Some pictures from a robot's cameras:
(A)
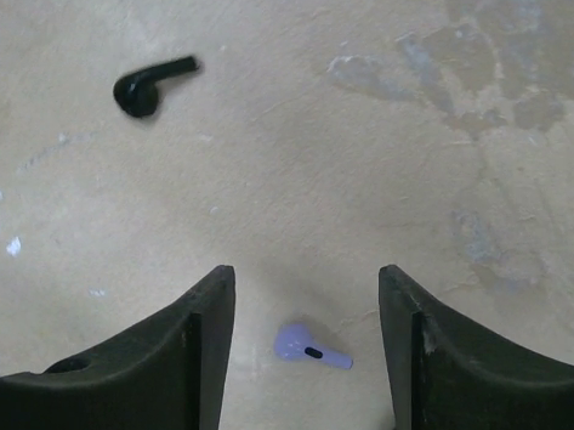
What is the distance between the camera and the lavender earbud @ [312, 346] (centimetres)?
19.5 cm
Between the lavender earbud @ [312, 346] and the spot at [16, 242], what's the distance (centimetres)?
12.6 cm
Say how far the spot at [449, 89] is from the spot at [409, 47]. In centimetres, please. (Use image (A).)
2.2 cm
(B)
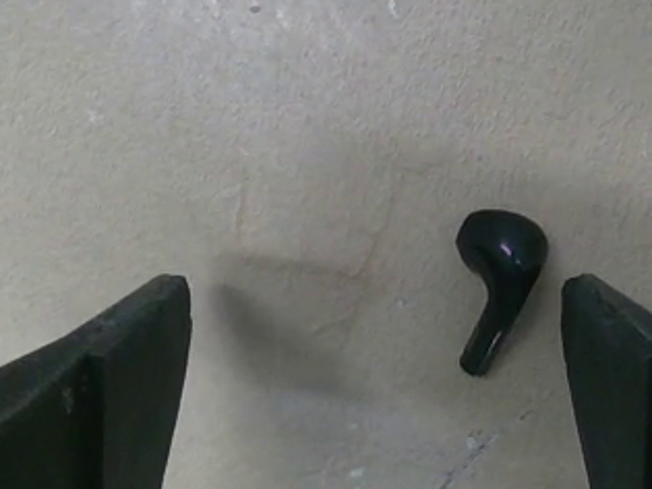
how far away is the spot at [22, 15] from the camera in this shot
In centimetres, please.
16.1 cm
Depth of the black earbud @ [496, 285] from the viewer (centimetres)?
14.5 cm
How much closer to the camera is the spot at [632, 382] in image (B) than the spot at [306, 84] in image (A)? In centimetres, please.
7.3 cm
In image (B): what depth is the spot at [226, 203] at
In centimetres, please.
16.1 cm
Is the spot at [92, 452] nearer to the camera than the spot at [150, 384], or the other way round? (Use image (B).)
the spot at [92, 452]
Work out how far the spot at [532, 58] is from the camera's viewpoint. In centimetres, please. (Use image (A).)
17.7 cm
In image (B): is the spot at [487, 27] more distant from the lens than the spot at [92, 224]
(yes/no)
no
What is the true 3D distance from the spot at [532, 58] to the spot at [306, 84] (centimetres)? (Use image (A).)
8.7 cm
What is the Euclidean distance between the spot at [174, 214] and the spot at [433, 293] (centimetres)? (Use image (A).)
10.9 cm
